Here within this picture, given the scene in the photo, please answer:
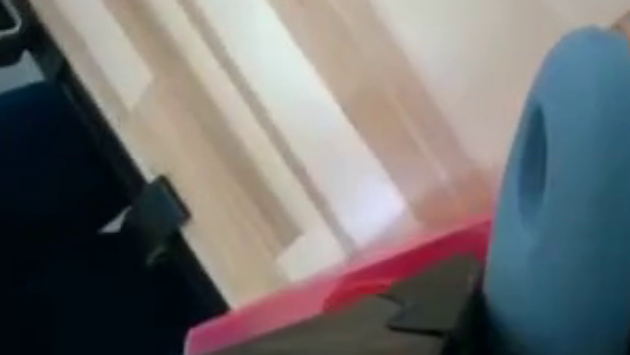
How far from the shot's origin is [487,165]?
0.22 meters

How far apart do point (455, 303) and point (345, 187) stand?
194 mm

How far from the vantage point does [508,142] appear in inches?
8.19

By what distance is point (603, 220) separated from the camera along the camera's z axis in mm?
67

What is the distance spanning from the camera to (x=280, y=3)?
0.26 metres

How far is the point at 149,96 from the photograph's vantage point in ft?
1.12

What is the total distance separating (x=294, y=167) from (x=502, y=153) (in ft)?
0.33

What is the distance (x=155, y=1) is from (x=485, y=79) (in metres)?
0.17

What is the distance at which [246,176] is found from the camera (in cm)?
31.2

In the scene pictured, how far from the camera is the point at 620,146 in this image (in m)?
0.07

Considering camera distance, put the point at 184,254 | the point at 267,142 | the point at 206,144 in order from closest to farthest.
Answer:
the point at 267,142 → the point at 206,144 → the point at 184,254

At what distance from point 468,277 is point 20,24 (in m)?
0.35

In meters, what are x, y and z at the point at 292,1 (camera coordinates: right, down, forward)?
(-0.007, -0.064, 0.256)

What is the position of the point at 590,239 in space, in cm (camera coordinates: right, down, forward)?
(2.9, 0.7, 6.8)

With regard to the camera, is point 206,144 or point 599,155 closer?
point 599,155

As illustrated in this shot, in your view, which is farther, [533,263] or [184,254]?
[184,254]

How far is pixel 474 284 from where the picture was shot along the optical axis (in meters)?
0.09

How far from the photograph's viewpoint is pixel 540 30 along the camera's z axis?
0.19 m

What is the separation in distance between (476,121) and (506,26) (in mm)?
33

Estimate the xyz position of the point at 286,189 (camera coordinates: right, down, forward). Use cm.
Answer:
(-1.0, 0.5, 29.5)

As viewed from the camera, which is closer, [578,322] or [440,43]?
[578,322]

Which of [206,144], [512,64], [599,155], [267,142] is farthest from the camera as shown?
[206,144]

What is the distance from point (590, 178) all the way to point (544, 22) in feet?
0.44
